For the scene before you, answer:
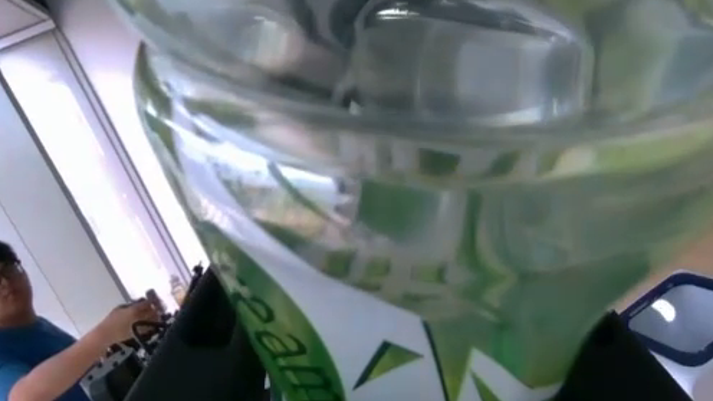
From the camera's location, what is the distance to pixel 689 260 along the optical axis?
0.53 meters

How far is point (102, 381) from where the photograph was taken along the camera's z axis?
40.3cm

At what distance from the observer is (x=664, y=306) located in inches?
15.13

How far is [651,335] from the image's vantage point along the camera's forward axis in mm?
363

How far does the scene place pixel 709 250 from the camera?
0.54 meters
